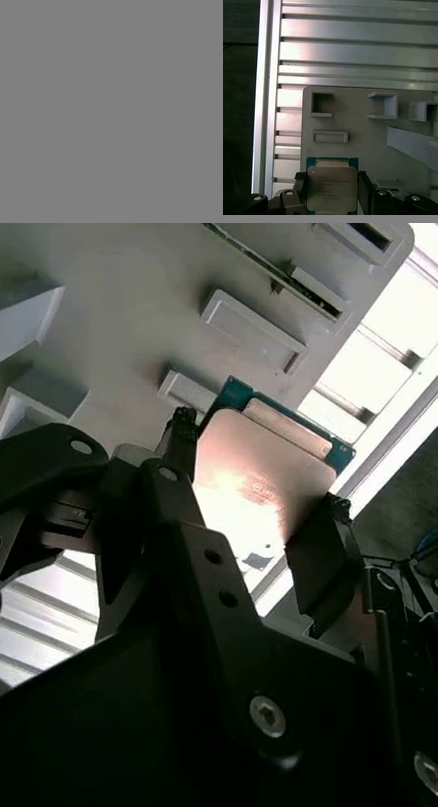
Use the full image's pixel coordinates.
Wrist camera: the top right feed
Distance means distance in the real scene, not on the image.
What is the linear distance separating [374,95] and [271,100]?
0.17 m

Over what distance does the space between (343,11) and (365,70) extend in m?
0.11

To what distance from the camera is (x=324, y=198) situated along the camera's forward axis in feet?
0.49

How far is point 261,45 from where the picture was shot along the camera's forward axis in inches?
11.66

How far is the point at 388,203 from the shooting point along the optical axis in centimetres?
10.1

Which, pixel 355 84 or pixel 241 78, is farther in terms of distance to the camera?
pixel 241 78

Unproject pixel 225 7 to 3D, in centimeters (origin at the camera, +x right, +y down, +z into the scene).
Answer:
(-70.5, -66.7, 114.7)

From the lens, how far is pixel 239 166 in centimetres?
111.8

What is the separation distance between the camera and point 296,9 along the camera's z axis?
11.86 inches

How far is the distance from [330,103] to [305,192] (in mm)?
170

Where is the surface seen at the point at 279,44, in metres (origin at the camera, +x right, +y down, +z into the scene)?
(-0.087, -0.108, 0.300)

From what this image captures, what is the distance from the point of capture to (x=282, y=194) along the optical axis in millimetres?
107

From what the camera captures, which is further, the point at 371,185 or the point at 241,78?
the point at 241,78

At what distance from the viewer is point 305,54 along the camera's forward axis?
0.986ft

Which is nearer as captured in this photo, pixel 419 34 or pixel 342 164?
pixel 342 164

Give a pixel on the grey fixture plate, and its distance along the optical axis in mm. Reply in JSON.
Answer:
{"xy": [358, 134], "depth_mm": 296}

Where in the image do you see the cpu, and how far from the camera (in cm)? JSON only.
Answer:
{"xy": [330, 187], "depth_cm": 14.9}

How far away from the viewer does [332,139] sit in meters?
0.28

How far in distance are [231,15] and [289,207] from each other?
1402mm
